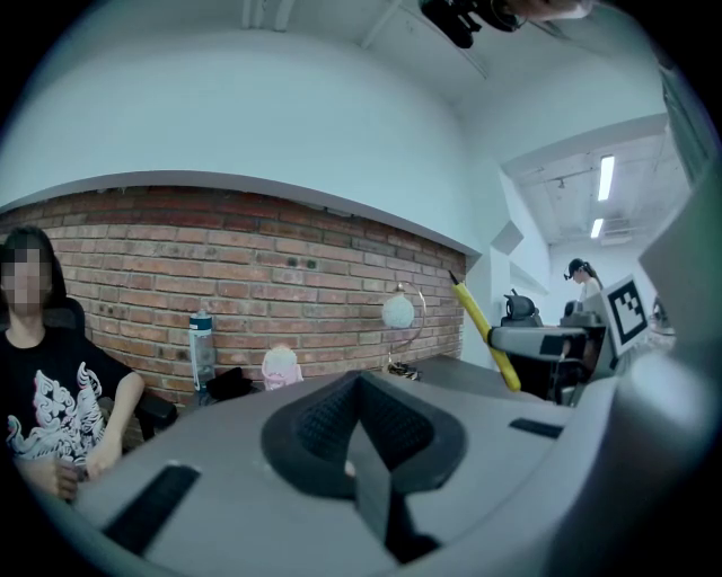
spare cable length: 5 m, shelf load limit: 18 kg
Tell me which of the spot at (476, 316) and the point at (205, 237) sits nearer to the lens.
The spot at (476, 316).
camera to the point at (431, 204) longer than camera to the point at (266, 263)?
Yep.
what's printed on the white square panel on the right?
a black and white fiducial-style marker
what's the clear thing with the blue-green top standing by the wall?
It looks like a bottle.
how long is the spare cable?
5 m
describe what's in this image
A fisheye view past a gripper shows a seated person in a black t-shirt on the left, a brick wall with a bottle and a round white ornament in front of it, a yellow pen-like tool held up on the right, and another person in the background.
